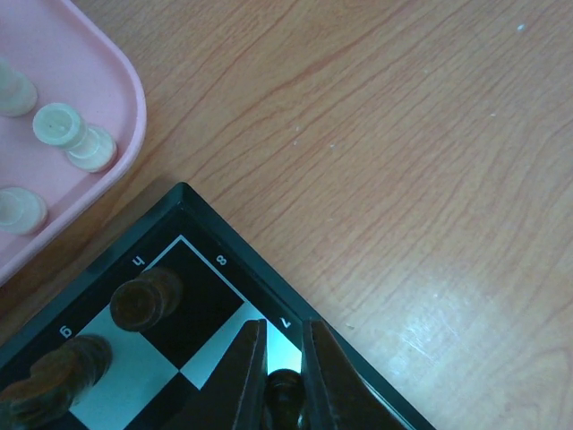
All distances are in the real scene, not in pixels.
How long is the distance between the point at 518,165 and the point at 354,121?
8.2cm

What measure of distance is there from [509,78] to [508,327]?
0.12 m

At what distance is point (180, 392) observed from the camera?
0.12 m

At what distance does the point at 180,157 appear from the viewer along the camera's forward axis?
5.53 inches

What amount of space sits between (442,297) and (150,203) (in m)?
0.13

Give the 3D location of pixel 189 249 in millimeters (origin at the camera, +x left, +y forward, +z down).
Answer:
(33, 122, 11)

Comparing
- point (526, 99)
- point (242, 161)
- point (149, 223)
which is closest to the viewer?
point (149, 223)

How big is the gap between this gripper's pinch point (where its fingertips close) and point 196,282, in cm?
4.2

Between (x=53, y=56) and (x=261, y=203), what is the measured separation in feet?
0.32

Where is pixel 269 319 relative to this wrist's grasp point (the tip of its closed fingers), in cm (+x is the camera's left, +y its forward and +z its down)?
(0.5, 2.9, 0.2)

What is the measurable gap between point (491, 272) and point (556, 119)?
84mm

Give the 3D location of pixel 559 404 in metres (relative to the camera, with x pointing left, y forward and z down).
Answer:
(-0.123, 0.155, 0.083)

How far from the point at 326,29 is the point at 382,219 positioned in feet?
0.29

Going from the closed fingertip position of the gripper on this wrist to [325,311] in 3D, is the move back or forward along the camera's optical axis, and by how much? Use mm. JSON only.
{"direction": "forward", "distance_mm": 48}

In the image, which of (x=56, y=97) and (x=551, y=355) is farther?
(x=551, y=355)

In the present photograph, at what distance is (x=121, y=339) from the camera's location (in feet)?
0.38

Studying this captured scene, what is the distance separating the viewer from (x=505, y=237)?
159mm

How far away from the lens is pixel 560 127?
16.8 centimetres

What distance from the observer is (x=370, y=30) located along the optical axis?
0.520 ft

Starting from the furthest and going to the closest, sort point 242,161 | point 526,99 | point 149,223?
point 526,99
point 242,161
point 149,223

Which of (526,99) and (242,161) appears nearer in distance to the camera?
(242,161)

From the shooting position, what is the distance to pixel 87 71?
135 millimetres

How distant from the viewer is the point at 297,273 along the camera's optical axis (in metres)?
0.14

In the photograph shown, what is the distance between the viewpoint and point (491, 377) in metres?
0.15

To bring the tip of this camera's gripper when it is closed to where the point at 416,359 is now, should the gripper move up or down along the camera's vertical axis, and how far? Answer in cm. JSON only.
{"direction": "down", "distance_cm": 2.6}

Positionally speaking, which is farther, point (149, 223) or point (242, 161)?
point (242, 161)

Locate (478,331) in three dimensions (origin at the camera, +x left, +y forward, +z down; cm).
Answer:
(-8.6, 15.2, 5.0)
